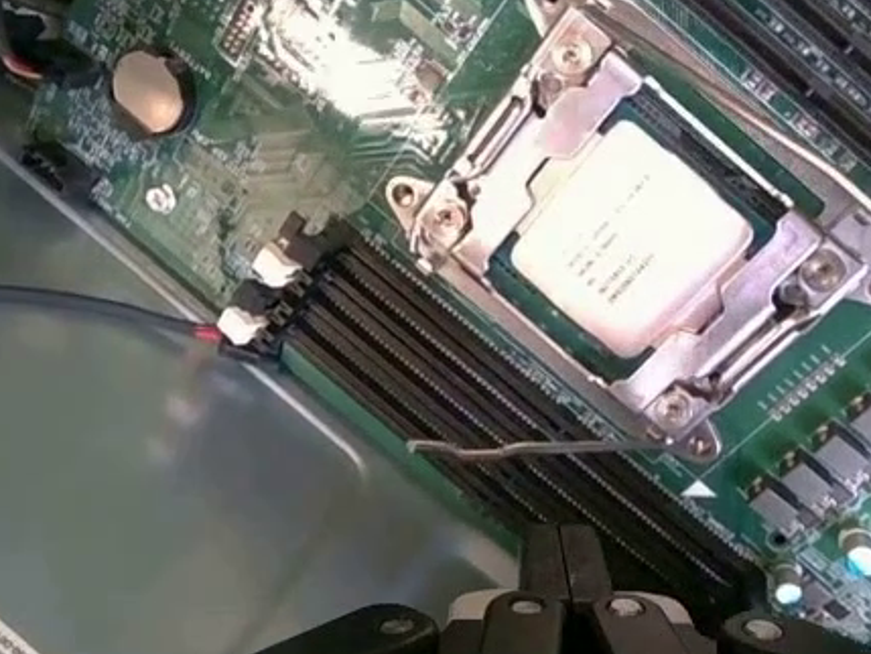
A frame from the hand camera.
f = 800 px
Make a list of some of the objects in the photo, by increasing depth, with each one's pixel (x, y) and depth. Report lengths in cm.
- cylindrical capacitor: [786, 579]; 20.0 cm
- black RAM slot: [417, 364]; 21.0 cm

